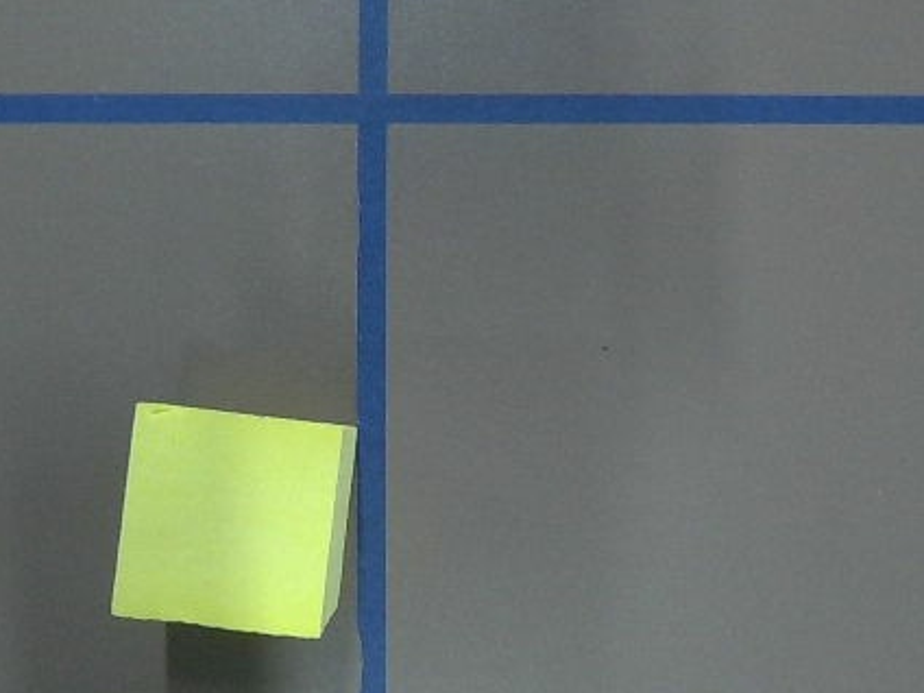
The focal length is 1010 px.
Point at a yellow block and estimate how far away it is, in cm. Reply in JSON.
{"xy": [236, 497], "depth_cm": 28.9}
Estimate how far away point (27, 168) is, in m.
0.35
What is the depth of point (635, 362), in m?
0.35
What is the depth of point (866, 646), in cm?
35.3
